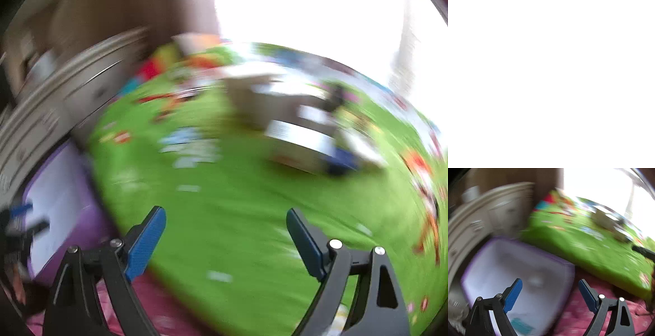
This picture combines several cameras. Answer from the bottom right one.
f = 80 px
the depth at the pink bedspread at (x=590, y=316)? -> The depth is 16.4cm.
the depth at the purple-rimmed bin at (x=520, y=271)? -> The depth is 29.3cm.
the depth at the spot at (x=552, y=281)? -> The depth is 26.4cm.
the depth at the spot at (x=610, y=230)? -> The depth is 30.0cm.
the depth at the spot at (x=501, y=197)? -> The depth is 25.3cm.
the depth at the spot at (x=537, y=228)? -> The depth is 23.9cm.
